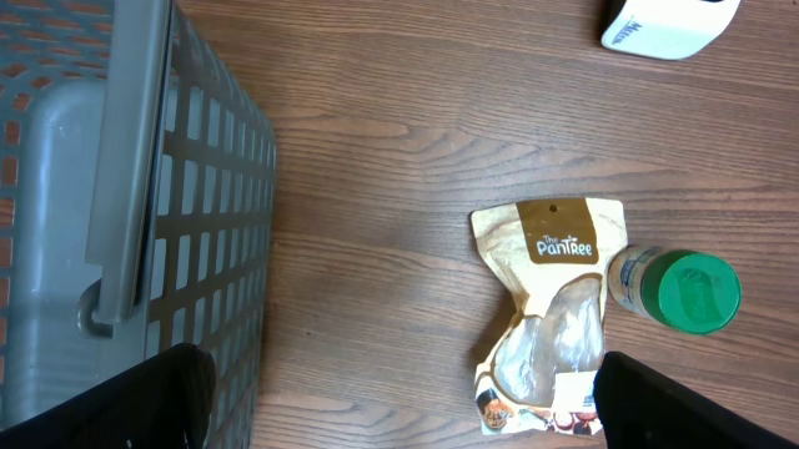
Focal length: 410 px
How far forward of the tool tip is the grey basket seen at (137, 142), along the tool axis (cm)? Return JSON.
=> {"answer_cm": 5.5}
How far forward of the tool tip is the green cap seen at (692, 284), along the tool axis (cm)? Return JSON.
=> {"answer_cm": 19.7}
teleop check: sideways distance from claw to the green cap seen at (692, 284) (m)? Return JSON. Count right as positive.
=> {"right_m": 0.232}
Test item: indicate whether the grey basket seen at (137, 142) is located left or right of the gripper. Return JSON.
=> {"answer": "left"}
